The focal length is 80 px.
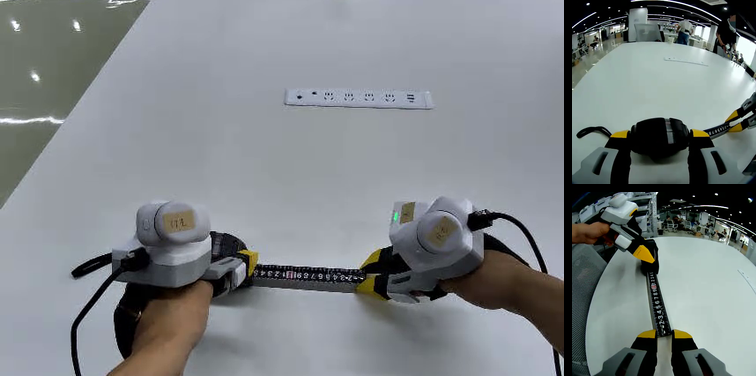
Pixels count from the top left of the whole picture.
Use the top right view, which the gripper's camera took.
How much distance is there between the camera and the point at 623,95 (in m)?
0.218

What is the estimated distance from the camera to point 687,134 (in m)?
0.089

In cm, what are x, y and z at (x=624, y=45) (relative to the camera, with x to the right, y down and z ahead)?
(-42.0, -50.1, 68.9)

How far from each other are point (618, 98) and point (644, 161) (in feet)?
0.590

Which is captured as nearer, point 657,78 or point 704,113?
point 704,113

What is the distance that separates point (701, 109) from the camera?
0.701ft

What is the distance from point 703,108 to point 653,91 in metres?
0.161

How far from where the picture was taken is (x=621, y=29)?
3786 millimetres

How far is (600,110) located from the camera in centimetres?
17.0

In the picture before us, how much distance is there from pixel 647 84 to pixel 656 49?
45.4 centimetres

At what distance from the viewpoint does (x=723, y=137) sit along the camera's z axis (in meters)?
0.149

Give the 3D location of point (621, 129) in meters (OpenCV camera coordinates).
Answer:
(-0.094, 0.083, 0.149)

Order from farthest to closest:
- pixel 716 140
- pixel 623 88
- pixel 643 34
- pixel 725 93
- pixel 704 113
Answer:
pixel 643 34
pixel 725 93
pixel 623 88
pixel 704 113
pixel 716 140

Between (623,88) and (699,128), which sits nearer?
(699,128)

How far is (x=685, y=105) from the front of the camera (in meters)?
0.218

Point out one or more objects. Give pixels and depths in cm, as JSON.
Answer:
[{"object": "black tape measure case", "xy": [660, 141], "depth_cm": 7.1}]

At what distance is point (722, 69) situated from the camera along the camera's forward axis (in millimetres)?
494

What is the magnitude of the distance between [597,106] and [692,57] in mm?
616
